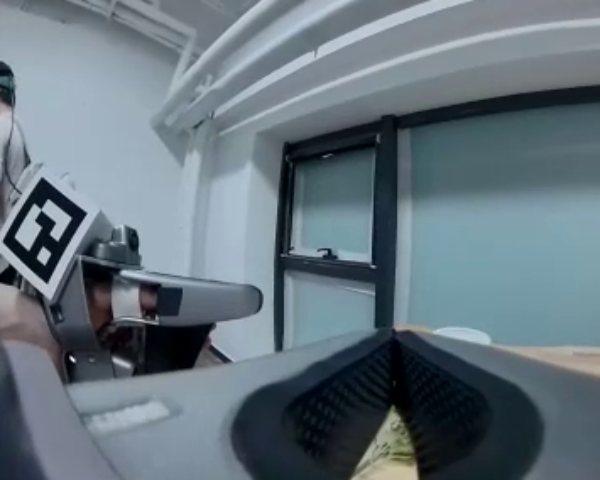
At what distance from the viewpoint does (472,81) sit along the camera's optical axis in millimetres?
809

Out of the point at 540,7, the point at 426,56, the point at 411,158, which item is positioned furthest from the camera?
the point at 411,158

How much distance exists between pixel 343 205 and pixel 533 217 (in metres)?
1.137

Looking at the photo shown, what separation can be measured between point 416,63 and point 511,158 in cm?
65.8

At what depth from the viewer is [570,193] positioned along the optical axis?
676 millimetres

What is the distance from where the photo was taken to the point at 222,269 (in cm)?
220.7

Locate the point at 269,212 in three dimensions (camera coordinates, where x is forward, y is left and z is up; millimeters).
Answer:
(2039, 239, 213)

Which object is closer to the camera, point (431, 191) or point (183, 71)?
point (431, 191)

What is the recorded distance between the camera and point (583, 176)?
62.0 cm

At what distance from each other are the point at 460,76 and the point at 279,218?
1.602m

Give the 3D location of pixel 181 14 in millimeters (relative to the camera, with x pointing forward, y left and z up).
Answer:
(2012, 1348, 2100)

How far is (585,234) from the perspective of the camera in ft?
2.077

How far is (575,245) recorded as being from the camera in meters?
0.671

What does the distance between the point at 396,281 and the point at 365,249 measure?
284 millimetres

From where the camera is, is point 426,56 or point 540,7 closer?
point 540,7

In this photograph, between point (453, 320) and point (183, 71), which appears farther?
point (183, 71)

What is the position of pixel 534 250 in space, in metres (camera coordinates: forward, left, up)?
(0.814, -1.018, -0.083)

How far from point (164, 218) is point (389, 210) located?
88.43 inches

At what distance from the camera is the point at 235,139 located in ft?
7.060

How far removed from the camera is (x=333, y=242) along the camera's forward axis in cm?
173.7

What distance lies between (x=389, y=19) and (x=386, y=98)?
395 mm

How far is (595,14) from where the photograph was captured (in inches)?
11.54

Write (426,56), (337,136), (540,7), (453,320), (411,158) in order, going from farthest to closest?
(337,136), (411,158), (453,320), (426,56), (540,7)
